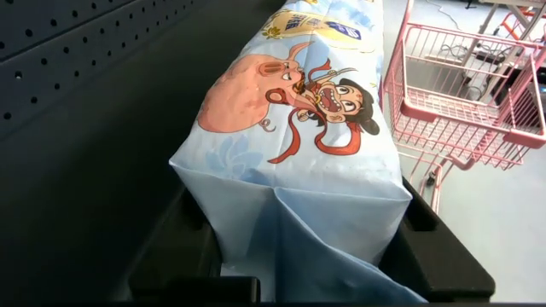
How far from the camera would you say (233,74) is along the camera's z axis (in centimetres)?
10.2

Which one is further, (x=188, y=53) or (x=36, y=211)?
(x=188, y=53)

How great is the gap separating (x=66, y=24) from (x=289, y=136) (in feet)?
0.911

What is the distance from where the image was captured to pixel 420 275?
6.7 cm

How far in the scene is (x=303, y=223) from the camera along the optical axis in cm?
7.0

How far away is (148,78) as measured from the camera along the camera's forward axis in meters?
0.310

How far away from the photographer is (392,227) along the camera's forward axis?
0.243ft

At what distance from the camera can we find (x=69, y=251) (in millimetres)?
176

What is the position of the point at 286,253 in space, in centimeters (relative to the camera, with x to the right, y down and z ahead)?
(0.4, 2.6, 7.7)

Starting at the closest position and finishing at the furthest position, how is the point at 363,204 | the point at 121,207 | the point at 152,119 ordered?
1. the point at 363,204
2. the point at 121,207
3. the point at 152,119

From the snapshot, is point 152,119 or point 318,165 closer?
point 318,165

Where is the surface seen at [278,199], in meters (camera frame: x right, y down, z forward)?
(0.001, 0.011, 0.072)

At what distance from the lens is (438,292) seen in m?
0.063

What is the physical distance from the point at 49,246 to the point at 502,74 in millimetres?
1766

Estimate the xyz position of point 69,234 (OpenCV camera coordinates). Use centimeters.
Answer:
(-13.5, 5.0, 18.4)

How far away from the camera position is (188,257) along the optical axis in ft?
0.231

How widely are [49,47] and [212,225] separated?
264mm

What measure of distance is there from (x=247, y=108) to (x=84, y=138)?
0.706ft

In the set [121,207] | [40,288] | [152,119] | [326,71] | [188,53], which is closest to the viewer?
[326,71]

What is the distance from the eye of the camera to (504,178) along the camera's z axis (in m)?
1.293

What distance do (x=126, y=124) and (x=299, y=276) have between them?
241 mm

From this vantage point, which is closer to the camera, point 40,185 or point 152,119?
point 40,185
